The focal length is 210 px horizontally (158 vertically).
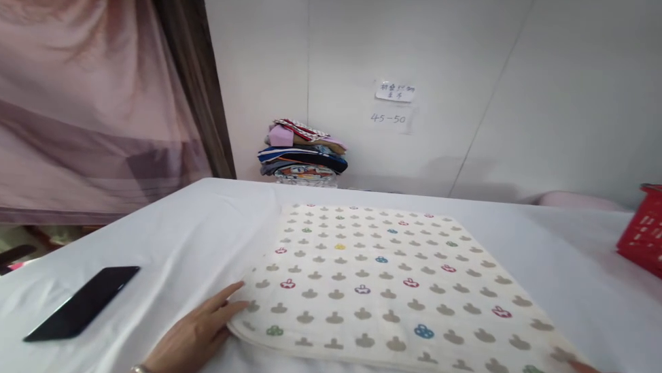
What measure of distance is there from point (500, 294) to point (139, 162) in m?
1.666

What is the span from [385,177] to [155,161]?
1477mm

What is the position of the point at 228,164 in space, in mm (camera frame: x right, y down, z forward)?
(-900, -253, 1814)

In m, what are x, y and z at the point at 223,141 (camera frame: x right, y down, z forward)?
(-0.861, -0.469, 1.649)

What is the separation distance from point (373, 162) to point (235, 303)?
1.217 m

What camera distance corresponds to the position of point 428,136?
1.303m

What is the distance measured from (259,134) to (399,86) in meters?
0.864

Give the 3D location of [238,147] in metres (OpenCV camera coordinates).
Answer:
(-0.605, -0.342, 1.357)

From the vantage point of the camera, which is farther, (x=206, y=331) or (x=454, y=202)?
(x=454, y=202)

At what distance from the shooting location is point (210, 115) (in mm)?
1517

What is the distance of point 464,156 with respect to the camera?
1361 millimetres

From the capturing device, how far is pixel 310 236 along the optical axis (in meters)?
0.566

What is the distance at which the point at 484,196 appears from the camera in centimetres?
152.0

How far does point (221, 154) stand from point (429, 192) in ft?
5.497

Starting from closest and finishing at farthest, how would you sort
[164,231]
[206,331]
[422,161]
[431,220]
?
[206,331]
[164,231]
[431,220]
[422,161]

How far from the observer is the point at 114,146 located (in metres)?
1.074

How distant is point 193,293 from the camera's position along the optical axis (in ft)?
1.300

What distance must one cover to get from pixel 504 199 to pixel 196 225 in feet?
6.116

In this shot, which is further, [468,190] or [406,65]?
[468,190]

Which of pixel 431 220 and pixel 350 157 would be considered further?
pixel 350 157

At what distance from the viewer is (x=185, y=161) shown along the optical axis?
1536mm

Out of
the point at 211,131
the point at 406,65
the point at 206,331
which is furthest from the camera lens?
the point at 211,131

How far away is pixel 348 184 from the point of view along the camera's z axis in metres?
1.484
